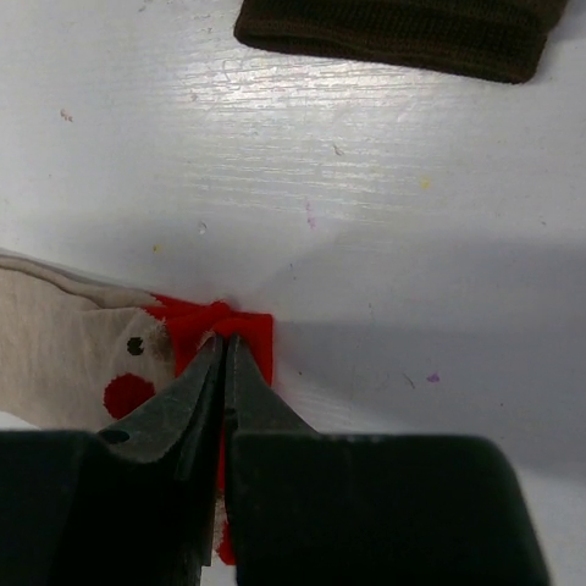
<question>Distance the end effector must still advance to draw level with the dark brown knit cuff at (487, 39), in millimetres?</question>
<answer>19 mm</answer>
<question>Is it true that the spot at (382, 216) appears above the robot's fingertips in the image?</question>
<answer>yes</answer>
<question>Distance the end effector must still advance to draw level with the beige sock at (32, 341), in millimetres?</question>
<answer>29 mm</answer>
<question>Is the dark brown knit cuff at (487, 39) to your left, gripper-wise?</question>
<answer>no</answer>
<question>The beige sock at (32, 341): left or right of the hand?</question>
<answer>left</answer>
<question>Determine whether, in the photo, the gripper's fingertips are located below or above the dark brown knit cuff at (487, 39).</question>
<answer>below</answer>
